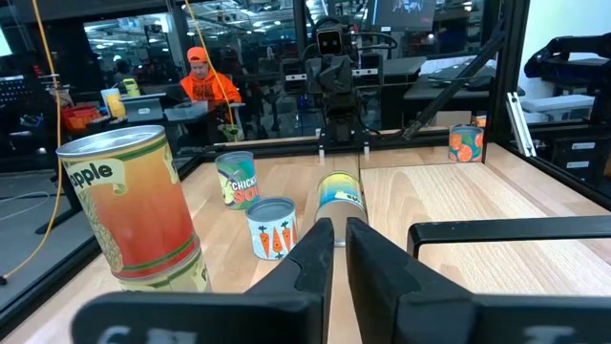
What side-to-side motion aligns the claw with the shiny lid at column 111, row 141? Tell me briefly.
146 mm to the left, roughly.
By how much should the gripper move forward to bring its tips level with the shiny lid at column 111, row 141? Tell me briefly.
109 mm.
